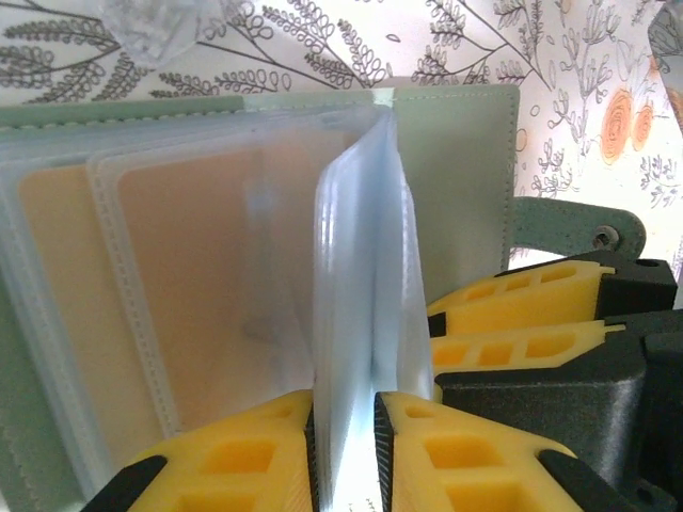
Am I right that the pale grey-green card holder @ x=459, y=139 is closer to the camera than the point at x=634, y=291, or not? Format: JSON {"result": false}
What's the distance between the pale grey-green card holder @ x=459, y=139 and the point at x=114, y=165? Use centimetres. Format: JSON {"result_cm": 10.5}
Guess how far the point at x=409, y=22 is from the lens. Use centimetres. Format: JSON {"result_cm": 11.3}
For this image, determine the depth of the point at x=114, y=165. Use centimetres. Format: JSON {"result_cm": 7.7}
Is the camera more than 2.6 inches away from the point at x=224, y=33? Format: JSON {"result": true}
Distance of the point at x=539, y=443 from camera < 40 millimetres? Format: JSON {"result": false}
